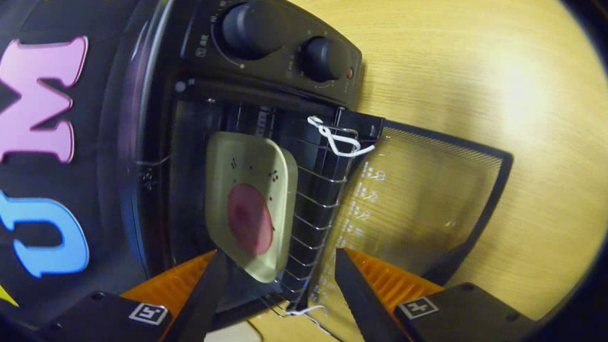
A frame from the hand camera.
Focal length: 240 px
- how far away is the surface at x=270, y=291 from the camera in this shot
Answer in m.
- 0.257 meters.
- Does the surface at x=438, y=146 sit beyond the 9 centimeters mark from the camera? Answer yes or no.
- Yes.
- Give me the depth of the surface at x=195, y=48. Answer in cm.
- 9.0 centimeters.
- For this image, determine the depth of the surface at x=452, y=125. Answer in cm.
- 17.6 centimeters.
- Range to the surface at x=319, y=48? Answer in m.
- 0.138 meters.
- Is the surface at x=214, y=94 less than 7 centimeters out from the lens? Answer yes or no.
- No.
